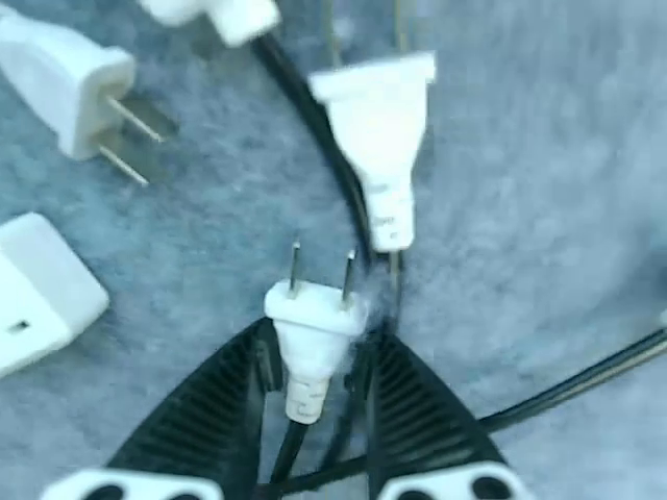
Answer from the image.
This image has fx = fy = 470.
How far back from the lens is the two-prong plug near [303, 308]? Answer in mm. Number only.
108

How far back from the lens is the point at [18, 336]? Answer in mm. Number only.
108

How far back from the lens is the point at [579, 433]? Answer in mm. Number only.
135

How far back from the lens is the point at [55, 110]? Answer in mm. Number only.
101

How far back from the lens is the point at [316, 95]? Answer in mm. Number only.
93

